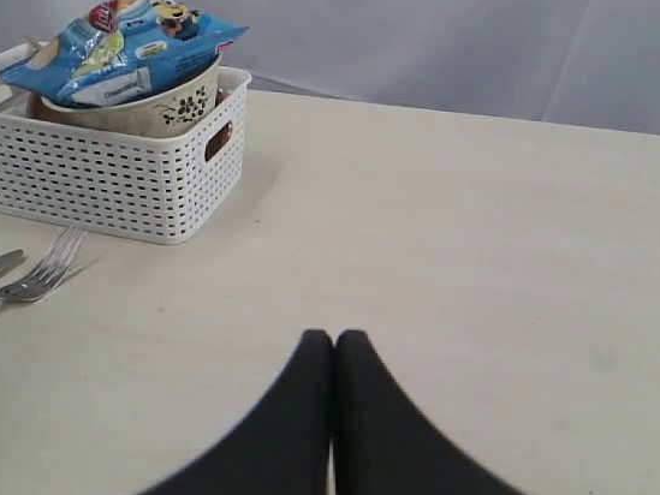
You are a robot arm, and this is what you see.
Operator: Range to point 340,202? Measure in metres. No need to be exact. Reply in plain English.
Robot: 0.50 meters from the camera.
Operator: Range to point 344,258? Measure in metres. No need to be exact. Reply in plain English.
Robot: 0.44 meters from the camera.
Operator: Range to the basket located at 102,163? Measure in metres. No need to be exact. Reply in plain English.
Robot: 0.40 meters from the camera.
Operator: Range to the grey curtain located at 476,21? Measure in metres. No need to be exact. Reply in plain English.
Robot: 0.69 meters from the camera.
